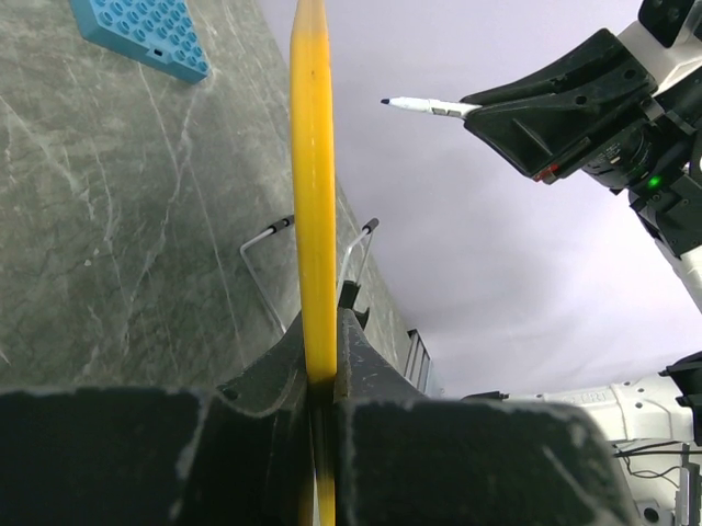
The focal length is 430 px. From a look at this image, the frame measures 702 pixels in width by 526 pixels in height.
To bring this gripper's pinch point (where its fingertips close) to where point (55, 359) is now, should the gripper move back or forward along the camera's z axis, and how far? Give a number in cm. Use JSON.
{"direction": "forward", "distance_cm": 7.7}

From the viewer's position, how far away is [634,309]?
0.75 m

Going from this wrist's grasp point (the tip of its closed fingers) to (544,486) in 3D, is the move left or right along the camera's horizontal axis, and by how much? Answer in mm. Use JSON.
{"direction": "right", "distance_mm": 20}

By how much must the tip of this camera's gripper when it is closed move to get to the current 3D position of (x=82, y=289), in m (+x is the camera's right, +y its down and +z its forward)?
(-0.153, -0.003, 0.104)

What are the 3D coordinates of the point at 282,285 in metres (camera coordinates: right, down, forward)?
(-0.072, 0.021, 0.462)

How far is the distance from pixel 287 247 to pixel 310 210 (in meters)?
0.43

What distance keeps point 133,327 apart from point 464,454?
28.7cm

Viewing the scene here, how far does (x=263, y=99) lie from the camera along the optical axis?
1.903 feet

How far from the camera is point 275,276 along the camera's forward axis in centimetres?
45.6

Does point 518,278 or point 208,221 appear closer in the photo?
point 208,221

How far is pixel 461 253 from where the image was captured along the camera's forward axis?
0.79 metres

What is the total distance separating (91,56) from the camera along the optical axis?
0.32 meters

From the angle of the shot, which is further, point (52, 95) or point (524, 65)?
point (524, 65)

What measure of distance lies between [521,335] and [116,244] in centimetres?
73.6

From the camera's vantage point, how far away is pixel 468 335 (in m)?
0.84

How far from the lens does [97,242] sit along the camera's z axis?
0.892ft

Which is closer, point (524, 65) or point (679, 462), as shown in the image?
point (524, 65)

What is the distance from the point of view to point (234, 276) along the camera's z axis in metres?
0.39

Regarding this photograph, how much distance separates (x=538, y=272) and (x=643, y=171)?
1.344ft

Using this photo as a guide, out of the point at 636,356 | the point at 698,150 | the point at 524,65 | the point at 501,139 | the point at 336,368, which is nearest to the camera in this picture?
the point at 336,368

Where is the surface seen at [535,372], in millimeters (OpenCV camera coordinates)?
(366, 209, 839)

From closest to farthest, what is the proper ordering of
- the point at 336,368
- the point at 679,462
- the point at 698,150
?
the point at 336,368 < the point at 698,150 < the point at 679,462

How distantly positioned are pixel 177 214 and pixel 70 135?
9.3 centimetres

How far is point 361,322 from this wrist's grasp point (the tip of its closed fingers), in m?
0.43

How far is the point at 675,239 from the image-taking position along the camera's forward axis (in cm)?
38.3

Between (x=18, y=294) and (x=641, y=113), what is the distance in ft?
1.33

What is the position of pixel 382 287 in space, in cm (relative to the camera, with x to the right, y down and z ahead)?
(5.8, 3.9, 76.8)
